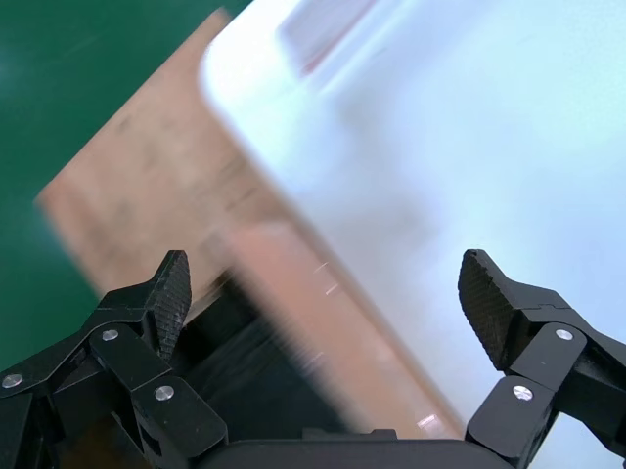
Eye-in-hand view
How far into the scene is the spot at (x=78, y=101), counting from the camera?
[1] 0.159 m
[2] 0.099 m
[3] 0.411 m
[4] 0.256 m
[3]
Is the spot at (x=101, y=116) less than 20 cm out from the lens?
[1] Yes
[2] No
[2]
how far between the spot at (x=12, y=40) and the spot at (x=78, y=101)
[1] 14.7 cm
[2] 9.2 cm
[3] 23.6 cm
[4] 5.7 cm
[2]
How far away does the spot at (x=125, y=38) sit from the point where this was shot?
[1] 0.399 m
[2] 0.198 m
[1]
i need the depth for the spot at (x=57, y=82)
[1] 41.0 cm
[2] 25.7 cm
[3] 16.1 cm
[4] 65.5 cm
[1]
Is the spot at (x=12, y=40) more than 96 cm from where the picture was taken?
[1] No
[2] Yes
[1]
